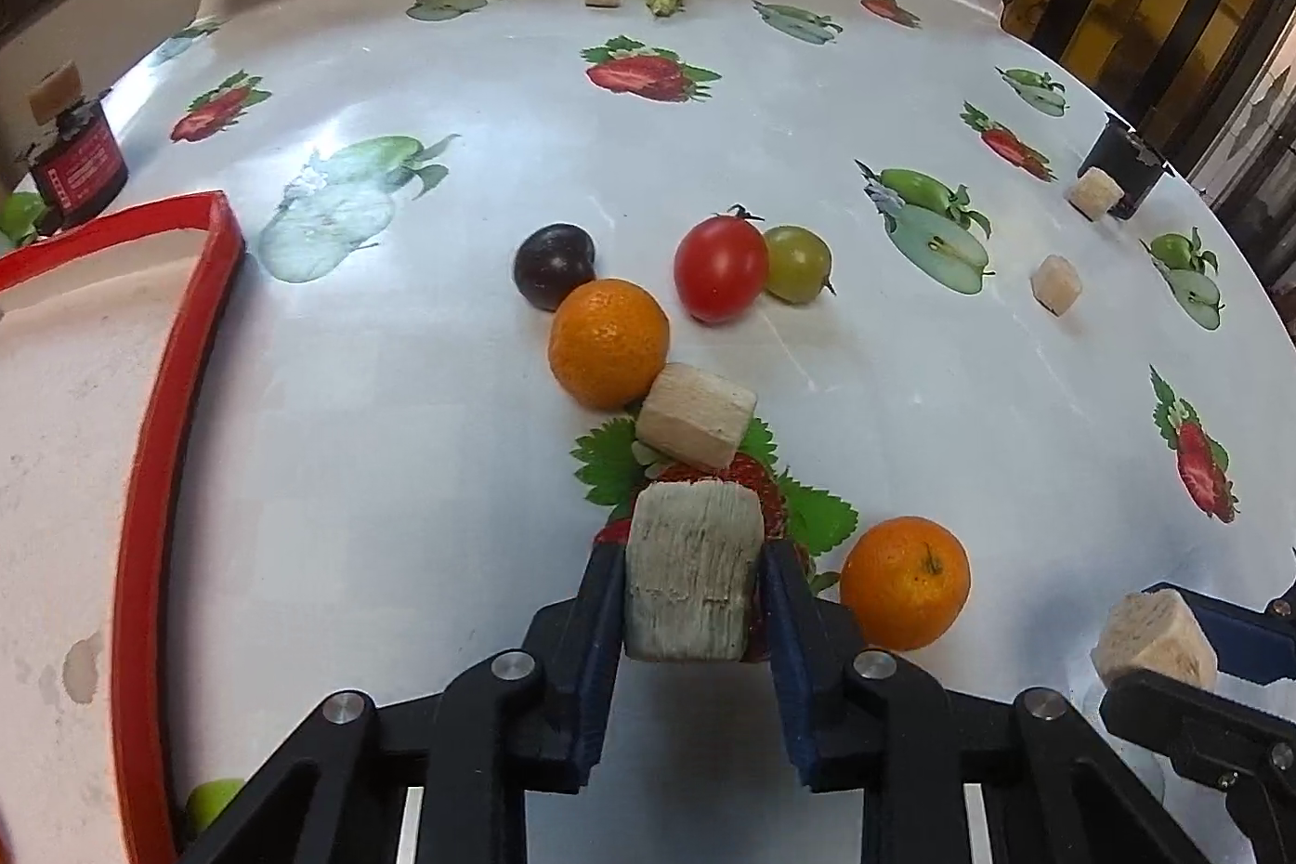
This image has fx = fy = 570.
checking depth order, the glossy fruit-printed tablecloth at (953, 377) or the dark plum at (554, 266) nearer the camera? dark plum
I'd like to know the width of the smaller pale block at (695, 417). In mm, please. 26
What is the depth value of the red tomato at (721, 268), in mm? 169
